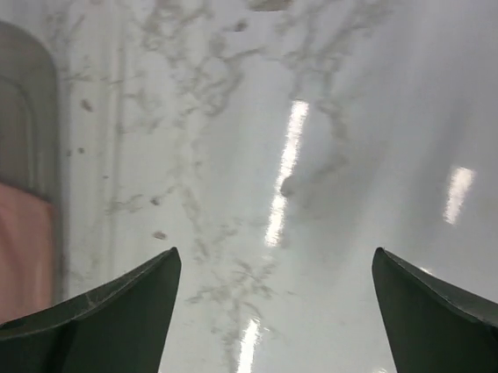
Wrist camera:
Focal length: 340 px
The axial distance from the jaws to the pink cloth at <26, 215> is 4.2 inches.
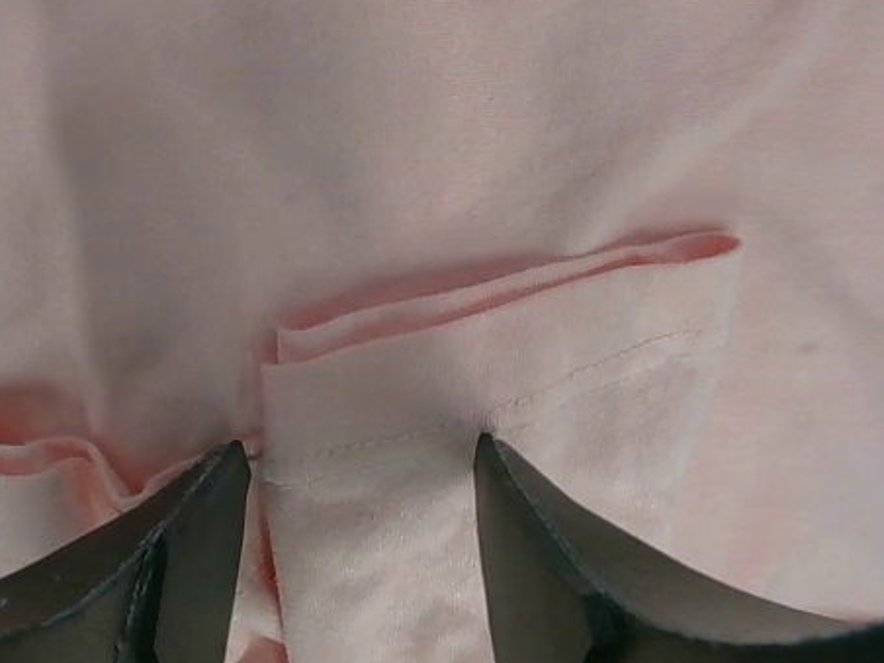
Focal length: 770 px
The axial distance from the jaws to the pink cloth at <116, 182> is 0.9 inches.
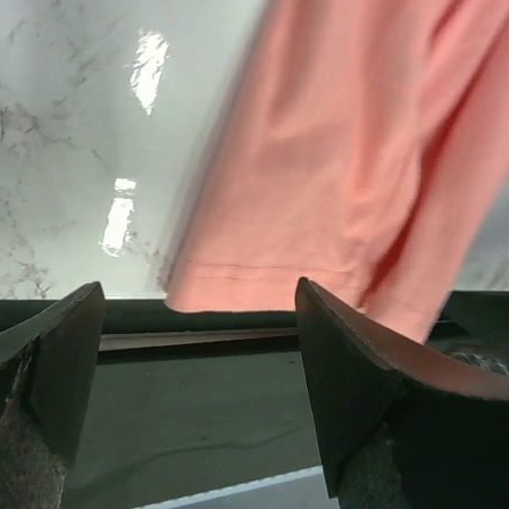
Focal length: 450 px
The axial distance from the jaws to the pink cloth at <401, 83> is 3.2 inches.
